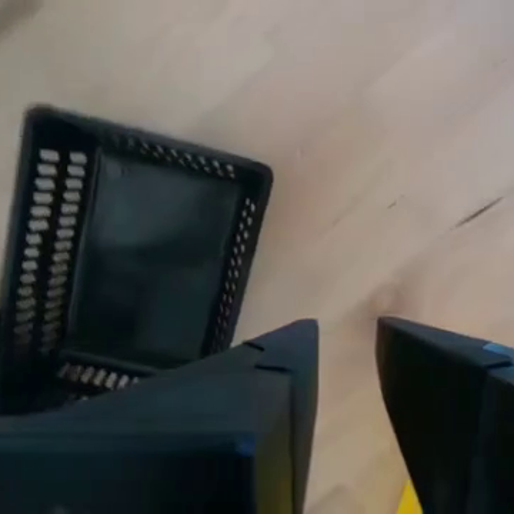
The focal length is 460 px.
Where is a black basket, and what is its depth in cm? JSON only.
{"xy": [142, 204], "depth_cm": 26.5}
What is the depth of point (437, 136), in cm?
27.2
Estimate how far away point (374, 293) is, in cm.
29.5
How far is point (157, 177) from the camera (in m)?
0.26
